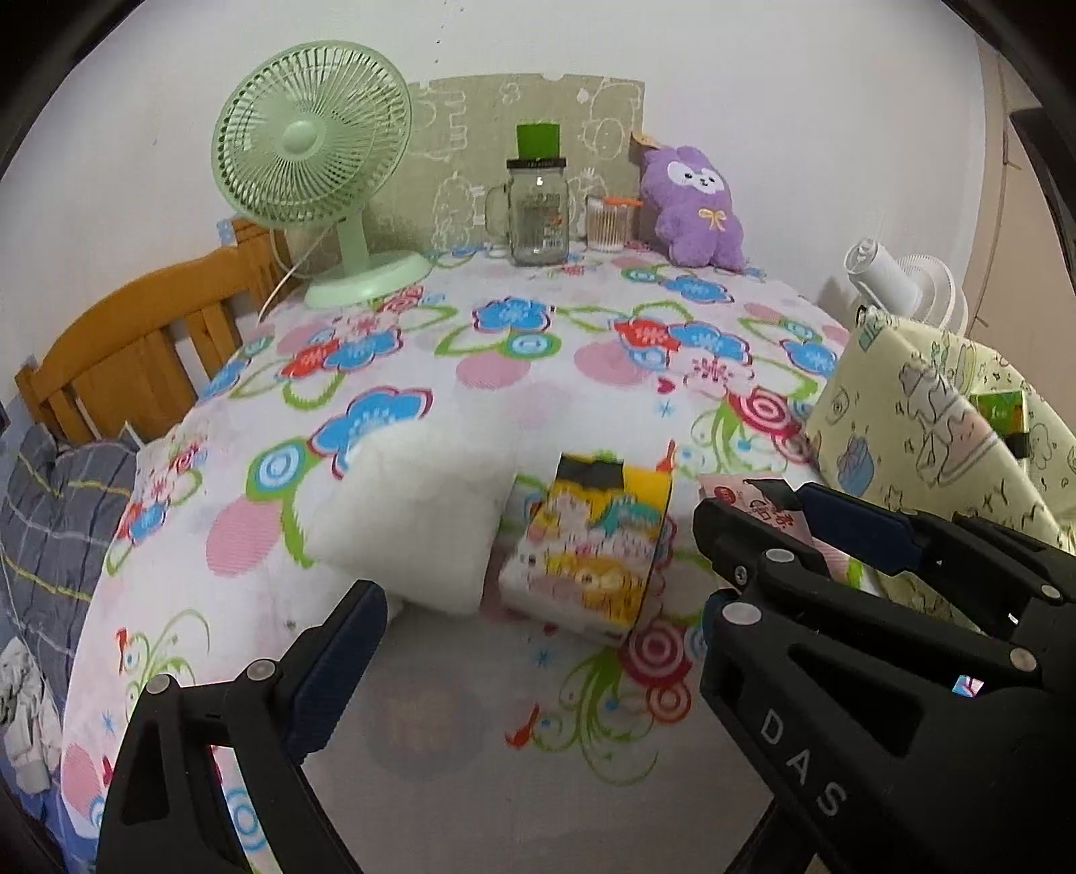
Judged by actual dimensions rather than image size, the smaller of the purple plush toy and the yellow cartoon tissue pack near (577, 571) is the yellow cartoon tissue pack.
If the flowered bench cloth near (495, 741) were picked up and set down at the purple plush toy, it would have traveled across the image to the right.
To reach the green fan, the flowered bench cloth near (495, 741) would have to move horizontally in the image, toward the left.
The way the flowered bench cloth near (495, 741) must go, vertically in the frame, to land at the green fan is up.
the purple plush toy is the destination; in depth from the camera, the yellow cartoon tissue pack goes farther
